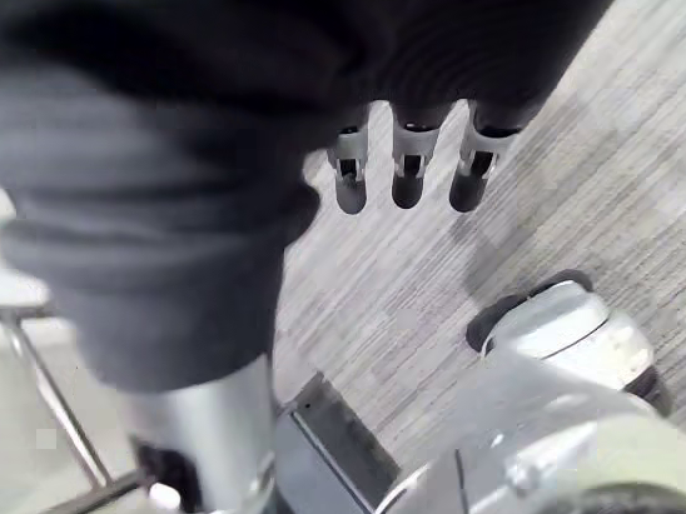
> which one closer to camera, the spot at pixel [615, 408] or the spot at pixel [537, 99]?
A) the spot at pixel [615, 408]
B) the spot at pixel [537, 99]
B
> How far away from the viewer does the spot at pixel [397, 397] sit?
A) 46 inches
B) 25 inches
B
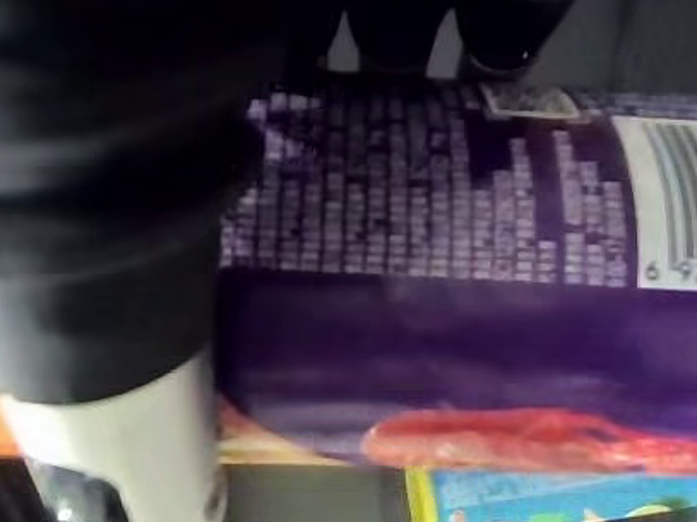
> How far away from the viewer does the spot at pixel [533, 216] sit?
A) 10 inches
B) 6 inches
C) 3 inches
C
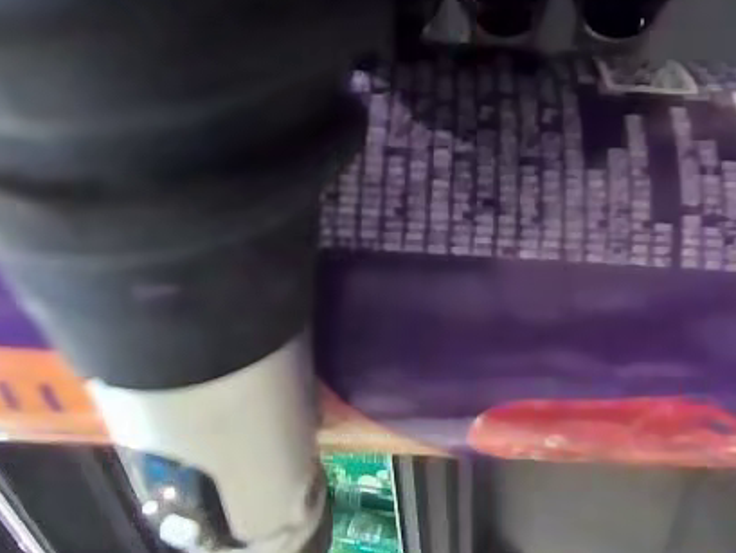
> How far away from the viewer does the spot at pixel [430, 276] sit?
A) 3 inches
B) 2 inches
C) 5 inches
A
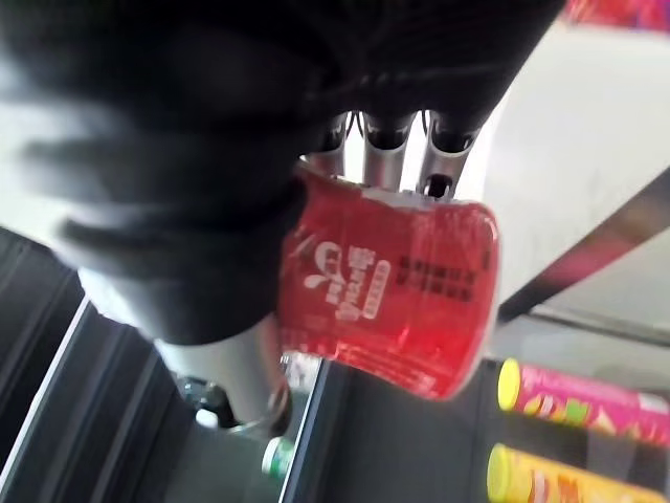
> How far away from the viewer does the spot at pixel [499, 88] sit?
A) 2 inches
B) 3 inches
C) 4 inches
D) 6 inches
B
